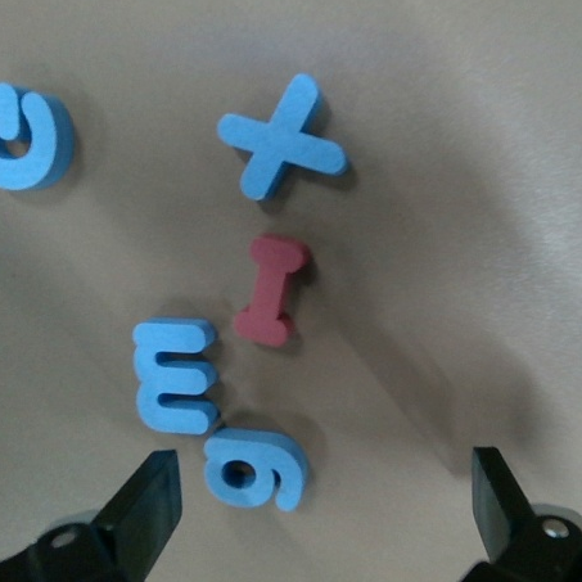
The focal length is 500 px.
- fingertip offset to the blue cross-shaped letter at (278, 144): Left by 1.3 cm, up by 9.9 cm, back by 1.1 cm
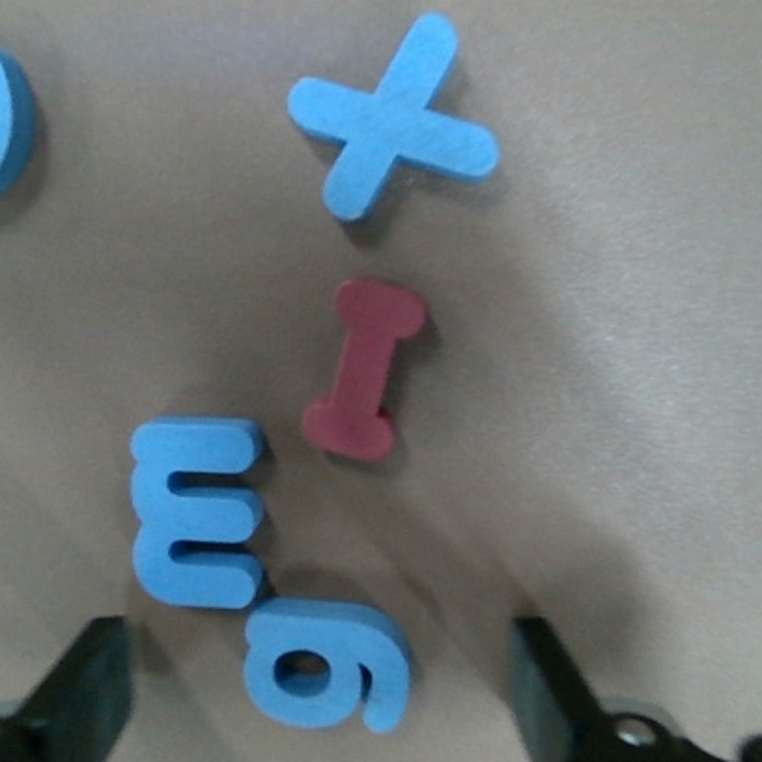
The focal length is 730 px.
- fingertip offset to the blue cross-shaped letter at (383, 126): Right by 1.3 cm, up by 10.6 cm, back by 2.7 cm
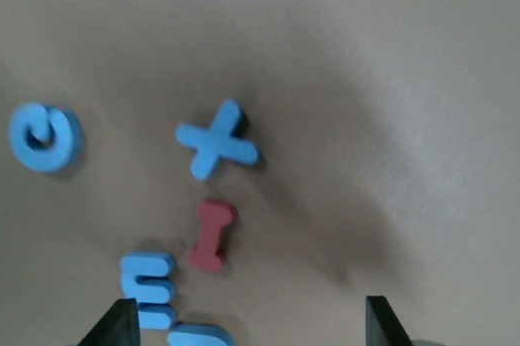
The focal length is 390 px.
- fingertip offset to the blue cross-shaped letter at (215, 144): Left by 1.7 cm, up by 6.7 cm, forward by 1.5 cm
